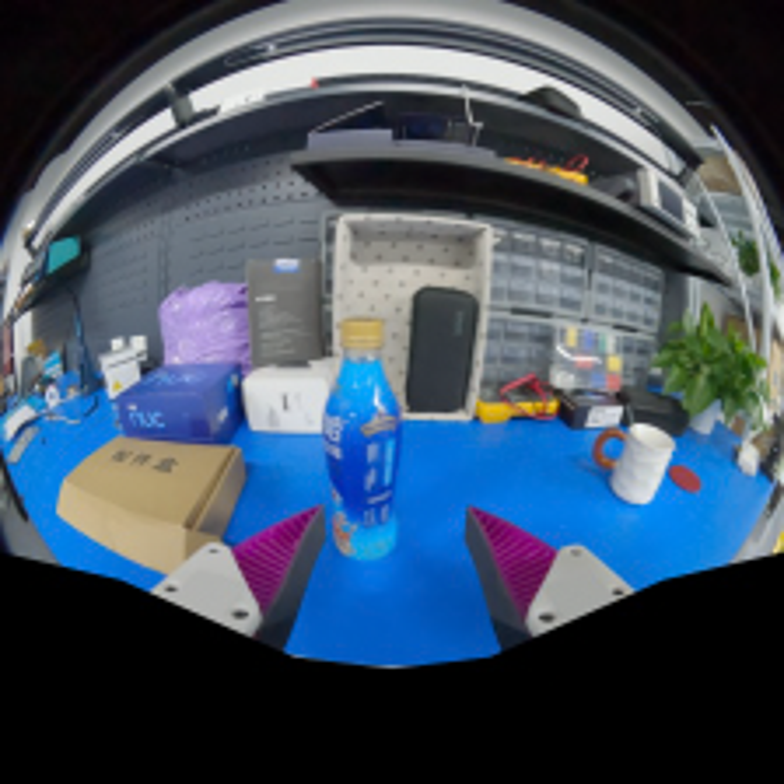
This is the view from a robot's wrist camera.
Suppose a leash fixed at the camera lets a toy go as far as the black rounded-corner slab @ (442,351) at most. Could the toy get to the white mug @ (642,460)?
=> yes
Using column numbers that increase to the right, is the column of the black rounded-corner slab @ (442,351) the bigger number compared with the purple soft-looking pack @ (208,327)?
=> yes
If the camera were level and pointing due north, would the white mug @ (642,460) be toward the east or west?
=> east
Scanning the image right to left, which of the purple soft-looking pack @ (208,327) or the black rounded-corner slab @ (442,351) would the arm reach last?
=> the purple soft-looking pack
